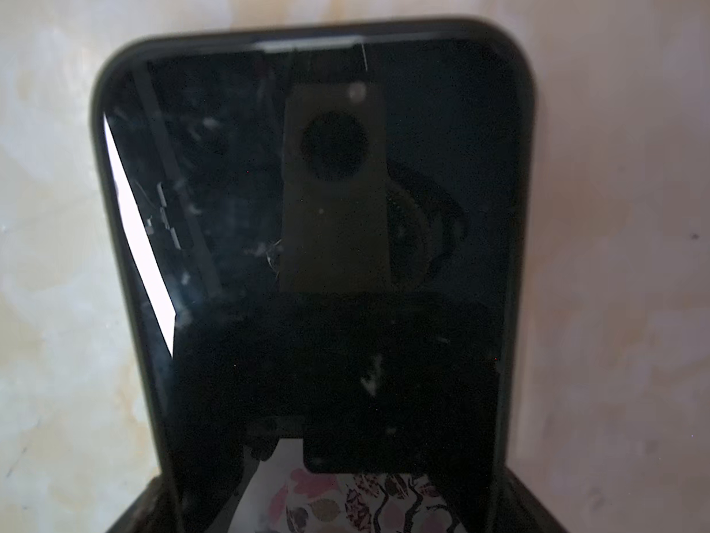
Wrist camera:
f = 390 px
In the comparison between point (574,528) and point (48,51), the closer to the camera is point (48,51).
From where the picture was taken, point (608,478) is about ten centimetres away.
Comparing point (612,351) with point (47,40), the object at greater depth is point (612,351).
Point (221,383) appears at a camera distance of eight centimetres.
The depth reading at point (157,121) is seven centimetres.
